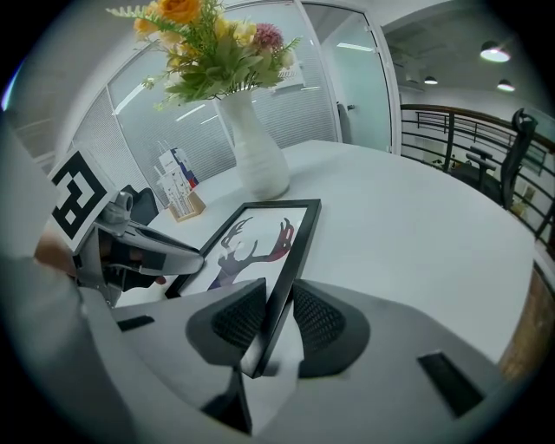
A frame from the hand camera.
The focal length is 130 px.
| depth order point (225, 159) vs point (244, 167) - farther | Point (225, 159) |
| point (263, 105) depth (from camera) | 1023 mm |
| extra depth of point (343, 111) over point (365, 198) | 1787 mm |
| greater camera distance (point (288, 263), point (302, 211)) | Point (302, 211) |
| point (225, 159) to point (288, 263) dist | 1419 mm |
